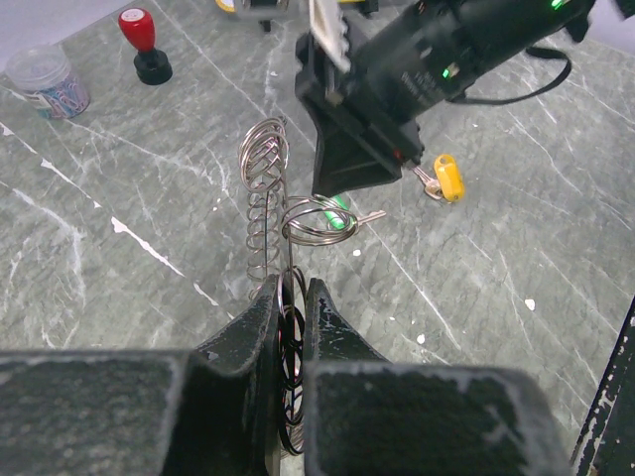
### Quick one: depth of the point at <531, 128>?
Approximately 44.8 cm.

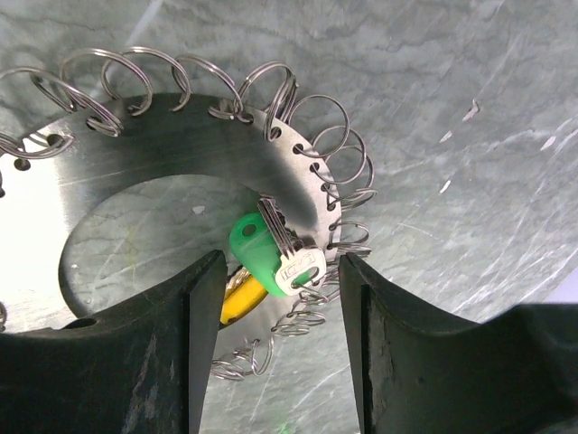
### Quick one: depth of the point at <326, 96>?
Approximately 12.8 cm.

